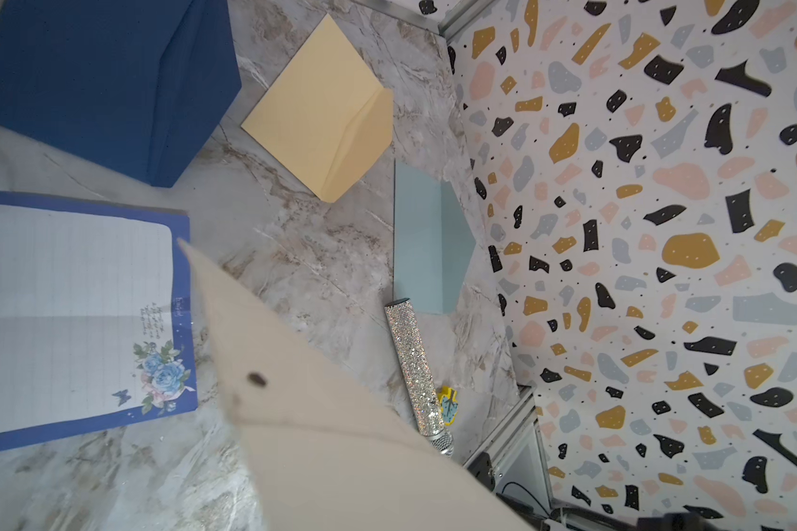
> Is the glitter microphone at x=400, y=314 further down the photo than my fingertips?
No
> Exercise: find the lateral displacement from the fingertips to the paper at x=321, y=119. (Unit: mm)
91 millimeters to the left
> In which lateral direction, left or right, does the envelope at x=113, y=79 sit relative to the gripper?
Left
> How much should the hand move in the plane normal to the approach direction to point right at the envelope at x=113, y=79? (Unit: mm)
238 millimeters to the left, then 120 millimeters up
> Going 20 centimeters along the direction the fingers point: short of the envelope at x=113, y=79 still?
Yes
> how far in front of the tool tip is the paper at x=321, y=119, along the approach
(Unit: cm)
39.4 centimeters
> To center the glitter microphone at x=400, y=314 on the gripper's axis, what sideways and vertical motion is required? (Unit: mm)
10 millimeters to the right, then 129 millimeters down
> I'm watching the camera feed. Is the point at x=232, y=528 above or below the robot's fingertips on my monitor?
Below
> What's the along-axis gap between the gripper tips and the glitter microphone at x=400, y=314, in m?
0.313 meters
